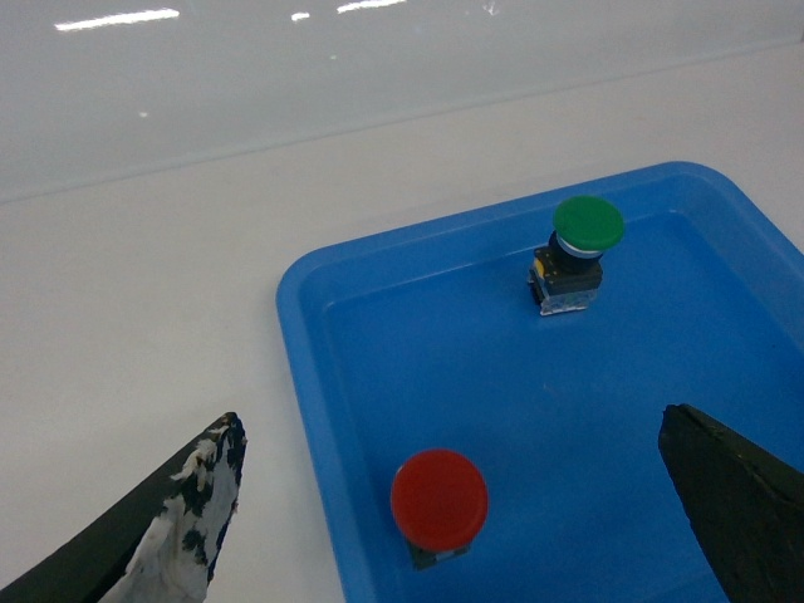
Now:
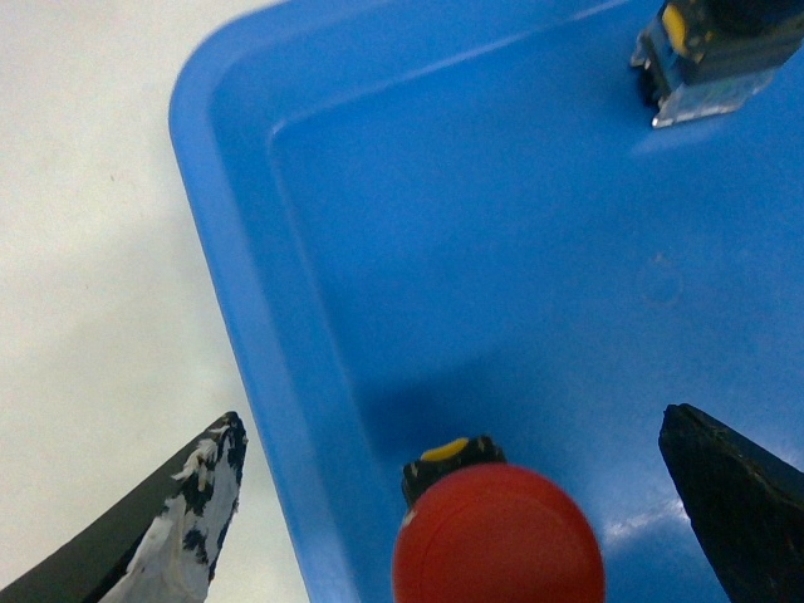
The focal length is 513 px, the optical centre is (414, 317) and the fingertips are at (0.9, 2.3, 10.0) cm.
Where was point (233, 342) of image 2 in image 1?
[303, 412]
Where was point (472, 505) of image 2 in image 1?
[432, 463]
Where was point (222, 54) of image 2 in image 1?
[310, 264]
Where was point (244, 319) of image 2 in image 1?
[309, 400]
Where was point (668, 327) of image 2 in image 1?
[553, 426]
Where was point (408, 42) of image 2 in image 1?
[405, 265]
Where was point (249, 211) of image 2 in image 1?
[314, 340]
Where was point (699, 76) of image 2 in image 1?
[554, 290]
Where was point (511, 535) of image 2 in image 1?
[447, 480]
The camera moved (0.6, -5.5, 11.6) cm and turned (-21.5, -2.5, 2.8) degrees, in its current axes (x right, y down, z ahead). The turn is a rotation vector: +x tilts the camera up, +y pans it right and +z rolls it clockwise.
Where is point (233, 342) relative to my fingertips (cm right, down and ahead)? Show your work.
Same point in image 1: (303, 412)
Lens distortion: small
With the camera's turn undone = (303, 412) rotated by (21.5, 2.5, -2.8) degrees = (326, 222)
Disparity in y = 222 - 342 = -120 px
Pixels from centre = 222 - 317 = -95 px
Depth = (focal length * move down - pixels from centre * move ahead) / disparity = (513 * (-5.5) - (-95) * 11.6) / (-120) = (-2821.5 - (-1102)) / (-120) = -1719.5 / (-120) = 14.3 cm
Right of the camera = (x - centre x) * depth / focal length = (233 - 414) * 14.3 / 513 = -5.0 cm
Down from the camera = (y - centre y) * depth / focal length = (342 - 317) * 14.3 / 513 = 0.7 cm
Offset = (right, down, depth) - fingertips = (-5.0, 0.7, 14.3) - (0.9, 2.3, 10.0) = (-5.9, -1.6, 4.3) cm
Would closing now pinch that exact spot? no
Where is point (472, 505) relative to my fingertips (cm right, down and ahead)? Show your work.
Same point in image 1: (432, 463)
Lens distortion: small
With the camera's turn undone = (432, 463) rotated by (21.5, 2.5, -2.8) degrees = (456, 265)
Disparity in y = 265 - 505 = -240 px
Pixels from centre = 265 - 317 = -52 px
Depth = (focal length * move down - pixels from centre * move ahead) / disparity = (513 * (-5.5) - (-52) * 11.6) / (-240) = (-2821.5 - (-603.2)) / (-240) = -2218.3 / (-240) = 9.2 cm
Right of the camera = (x - centre x) * depth / focal length = (472 - 414) * 9.2 / 513 = 1.0 cm
Down from the camera = (y - centre y) * depth / focal length = (505 - 317) * 9.2 / 513 = 3.4 cm
Offset = (right, down, depth) - fingertips = (1.0, 3.4, 9.2) - (0.9, 2.3, 10.0) = (0.1, 1.1, -0.8) cm
Would closing now pinch that exact spot? yes
